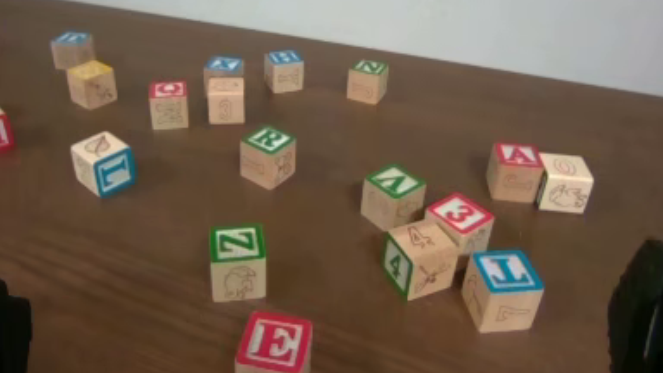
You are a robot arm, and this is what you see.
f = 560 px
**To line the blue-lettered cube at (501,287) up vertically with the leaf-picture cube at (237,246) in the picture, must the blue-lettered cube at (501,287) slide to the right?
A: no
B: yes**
A: no

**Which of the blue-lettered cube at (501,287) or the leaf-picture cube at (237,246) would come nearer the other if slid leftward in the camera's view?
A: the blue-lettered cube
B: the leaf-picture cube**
A: the blue-lettered cube

